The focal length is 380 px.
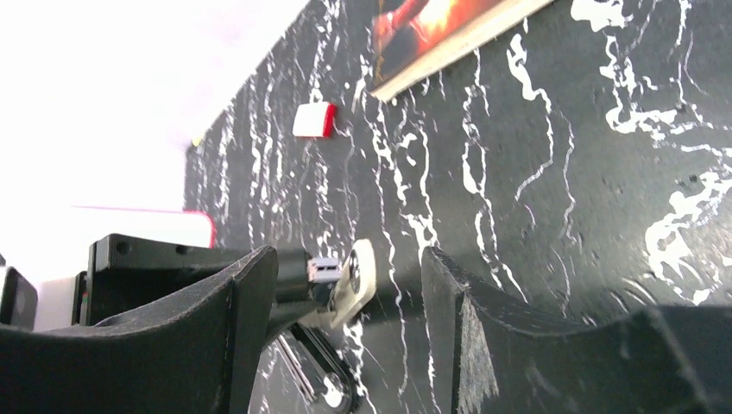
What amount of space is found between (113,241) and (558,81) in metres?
0.286

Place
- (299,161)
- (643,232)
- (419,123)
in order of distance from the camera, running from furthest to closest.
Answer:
(299,161) → (419,123) → (643,232)

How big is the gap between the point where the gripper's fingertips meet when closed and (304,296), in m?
0.094

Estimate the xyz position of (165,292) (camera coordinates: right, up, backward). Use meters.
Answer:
(-0.126, -0.051, -0.233)

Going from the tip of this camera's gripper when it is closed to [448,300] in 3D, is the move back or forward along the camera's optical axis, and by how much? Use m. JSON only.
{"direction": "back", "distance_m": 0.044}

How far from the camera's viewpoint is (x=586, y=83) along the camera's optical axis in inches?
8.79

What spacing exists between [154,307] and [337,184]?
32.4 cm

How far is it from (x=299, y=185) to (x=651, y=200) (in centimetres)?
36.1

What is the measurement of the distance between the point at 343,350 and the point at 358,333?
28 mm

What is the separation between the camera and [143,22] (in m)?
0.587

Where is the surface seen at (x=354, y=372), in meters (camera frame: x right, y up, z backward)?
(-0.011, -0.146, -0.338)

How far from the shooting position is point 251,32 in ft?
2.031

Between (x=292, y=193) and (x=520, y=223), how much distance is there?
0.309 metres

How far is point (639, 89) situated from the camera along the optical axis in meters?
0.201

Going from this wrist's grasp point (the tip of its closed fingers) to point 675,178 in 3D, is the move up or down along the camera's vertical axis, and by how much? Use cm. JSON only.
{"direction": "up", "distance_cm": 3.3}

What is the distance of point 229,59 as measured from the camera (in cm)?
67.4

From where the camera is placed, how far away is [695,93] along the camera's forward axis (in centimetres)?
18.3

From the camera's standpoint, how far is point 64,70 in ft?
2.181

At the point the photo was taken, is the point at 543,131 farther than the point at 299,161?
No

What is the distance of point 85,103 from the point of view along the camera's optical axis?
2.456ft

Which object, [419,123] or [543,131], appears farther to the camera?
[419,123]

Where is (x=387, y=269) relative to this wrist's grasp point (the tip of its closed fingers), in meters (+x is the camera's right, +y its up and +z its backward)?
(0.026, -0.034, -0.178)

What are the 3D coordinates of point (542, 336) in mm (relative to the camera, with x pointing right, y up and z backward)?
(24, -17, -52)

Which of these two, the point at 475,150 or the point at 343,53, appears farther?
the point at 343,53

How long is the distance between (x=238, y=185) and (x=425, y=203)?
1.357 ft

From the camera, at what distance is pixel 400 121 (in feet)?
1.130

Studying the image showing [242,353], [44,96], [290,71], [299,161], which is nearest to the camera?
[242,353]
